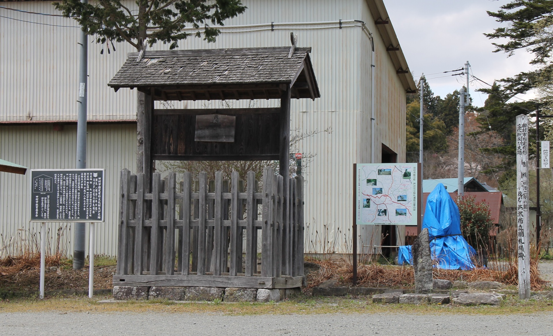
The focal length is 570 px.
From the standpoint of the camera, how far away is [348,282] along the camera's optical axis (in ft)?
36.8

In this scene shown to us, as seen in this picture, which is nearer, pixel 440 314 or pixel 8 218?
pixel 440 314

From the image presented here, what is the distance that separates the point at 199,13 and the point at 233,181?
606cm

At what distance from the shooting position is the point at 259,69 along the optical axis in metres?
9.80

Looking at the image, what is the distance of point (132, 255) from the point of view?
9531 mm

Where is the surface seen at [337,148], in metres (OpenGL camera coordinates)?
(1.83, 0.58, -17.12)

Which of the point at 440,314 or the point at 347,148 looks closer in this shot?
the point at 440,314

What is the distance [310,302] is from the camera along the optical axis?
9.27 meters

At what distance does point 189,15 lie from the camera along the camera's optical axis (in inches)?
536

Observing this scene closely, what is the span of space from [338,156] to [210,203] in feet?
27.6

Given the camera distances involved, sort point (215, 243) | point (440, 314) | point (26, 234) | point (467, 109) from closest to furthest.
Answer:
point (440, 314) < point (215, 243) < point (26, 234) < point (467, 109)

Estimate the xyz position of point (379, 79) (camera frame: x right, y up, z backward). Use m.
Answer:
(3.67, 3.13, -20.30)

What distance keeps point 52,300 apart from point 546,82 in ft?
93.8

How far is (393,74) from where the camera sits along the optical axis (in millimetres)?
24016

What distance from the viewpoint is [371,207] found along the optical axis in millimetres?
10844

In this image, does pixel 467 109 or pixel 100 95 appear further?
pixel 467 109

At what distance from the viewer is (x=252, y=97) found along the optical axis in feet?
35.7

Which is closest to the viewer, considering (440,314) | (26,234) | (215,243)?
(440,314)

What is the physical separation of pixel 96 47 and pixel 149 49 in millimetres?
1675

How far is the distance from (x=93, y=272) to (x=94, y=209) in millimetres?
2891

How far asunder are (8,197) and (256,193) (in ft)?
37.3

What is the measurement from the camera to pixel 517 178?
956 centimetres

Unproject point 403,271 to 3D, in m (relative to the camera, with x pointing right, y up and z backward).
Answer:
(2.56, -2.09, -11.52)
